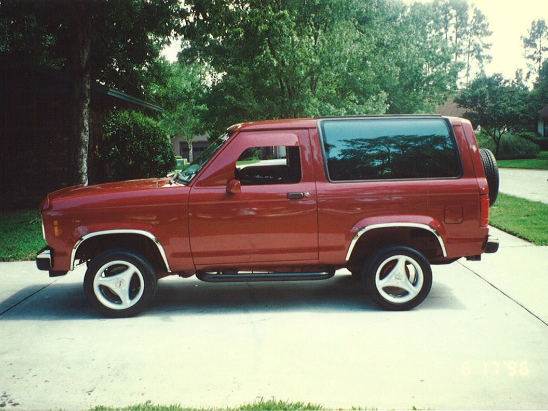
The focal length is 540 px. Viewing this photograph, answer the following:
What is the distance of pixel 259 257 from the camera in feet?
17.7

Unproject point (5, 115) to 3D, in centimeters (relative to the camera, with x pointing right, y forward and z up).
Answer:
(-744, 1486, 250)

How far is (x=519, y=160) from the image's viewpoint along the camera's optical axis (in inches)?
1516

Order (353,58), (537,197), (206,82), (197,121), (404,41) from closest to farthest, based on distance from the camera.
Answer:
(537,197) < (353,58) < (206,82) < (404,41) < (197,121)

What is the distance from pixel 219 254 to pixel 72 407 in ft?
7.01

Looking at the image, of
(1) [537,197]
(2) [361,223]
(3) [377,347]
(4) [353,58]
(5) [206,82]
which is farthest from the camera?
(5) [206,82]

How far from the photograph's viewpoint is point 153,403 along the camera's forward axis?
3.60 metres

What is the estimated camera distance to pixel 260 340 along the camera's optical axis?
186 inches

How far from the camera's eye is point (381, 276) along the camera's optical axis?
557 centimetres

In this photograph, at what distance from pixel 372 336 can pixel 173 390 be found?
1.86m

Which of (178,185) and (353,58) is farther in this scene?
(353,58)

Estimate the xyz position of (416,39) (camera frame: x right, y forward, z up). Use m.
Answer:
(8.94, 34.17, 10.41)

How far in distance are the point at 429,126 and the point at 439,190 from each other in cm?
67

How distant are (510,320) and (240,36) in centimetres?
1355

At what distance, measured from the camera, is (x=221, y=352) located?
14.6 feet

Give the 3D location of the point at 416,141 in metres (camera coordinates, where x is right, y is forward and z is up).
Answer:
(1.45, 5.51, 0.65)

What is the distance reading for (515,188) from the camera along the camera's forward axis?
58.4 feet

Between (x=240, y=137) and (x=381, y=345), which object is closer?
(x=381, y=345)

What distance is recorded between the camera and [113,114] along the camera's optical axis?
18.8 m

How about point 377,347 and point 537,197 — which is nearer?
point 377,347

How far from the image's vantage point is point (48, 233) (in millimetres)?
5292

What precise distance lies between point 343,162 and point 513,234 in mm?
5239

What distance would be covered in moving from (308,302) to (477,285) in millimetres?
2072
